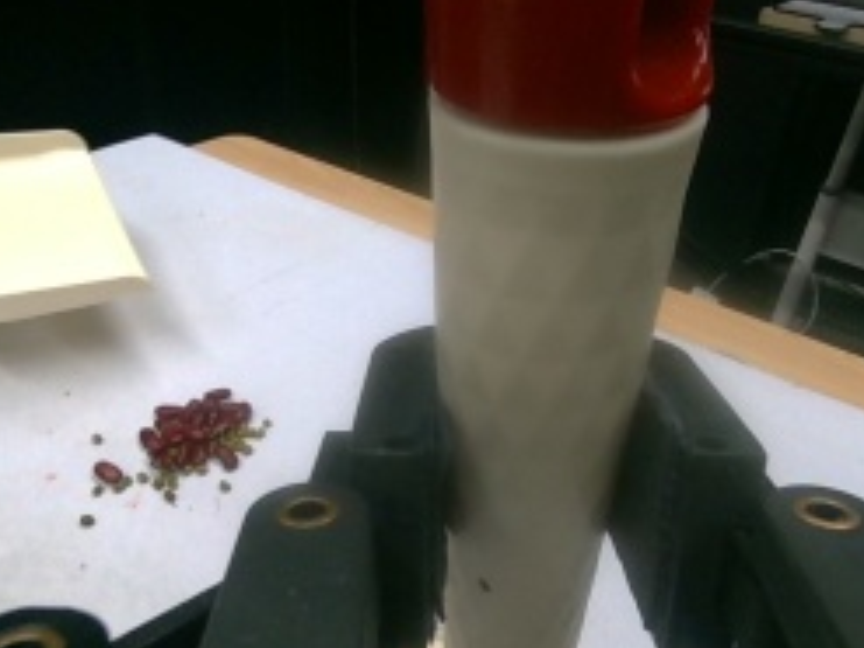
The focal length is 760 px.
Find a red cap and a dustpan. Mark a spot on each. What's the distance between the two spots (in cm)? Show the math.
Red cap: pixel (568, 29), depth ~ 5.5 cm
Dustpan: pixel (1, 222), depth ~ 44.2 cm
Gap in the image plane ~ 28.3 cm
Depth gap = 44.2 - 5.5 = 38.7 cm
Distance = sqrt(gap in the image plane**2 + depth gap**2) = sqrt(28.3**2 + 38.7**2) = 47.9 cm
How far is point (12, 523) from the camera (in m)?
0.320
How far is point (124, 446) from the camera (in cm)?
36.4
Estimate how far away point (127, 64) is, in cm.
129.2
